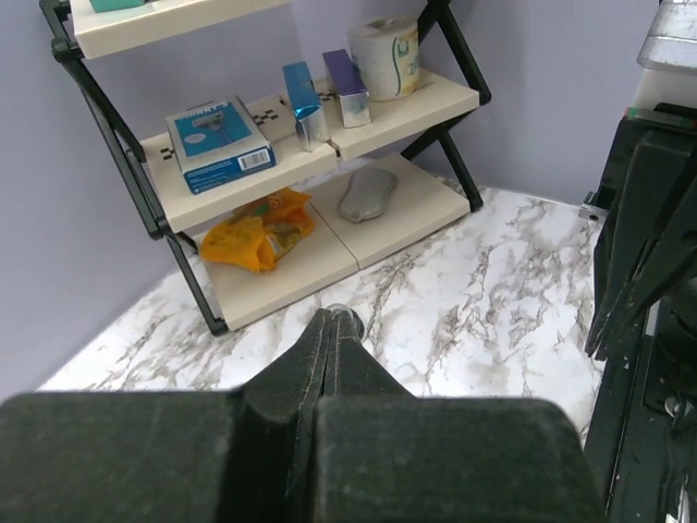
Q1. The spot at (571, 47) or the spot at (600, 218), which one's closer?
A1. spot at (600, 218)

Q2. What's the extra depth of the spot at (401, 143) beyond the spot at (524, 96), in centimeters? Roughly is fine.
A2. 17

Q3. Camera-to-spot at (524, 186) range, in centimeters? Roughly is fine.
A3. 86

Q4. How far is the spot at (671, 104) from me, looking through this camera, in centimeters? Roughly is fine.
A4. 20

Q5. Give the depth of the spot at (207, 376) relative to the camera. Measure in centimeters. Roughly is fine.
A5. 62

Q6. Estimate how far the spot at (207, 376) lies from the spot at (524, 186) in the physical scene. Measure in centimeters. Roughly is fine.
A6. 69

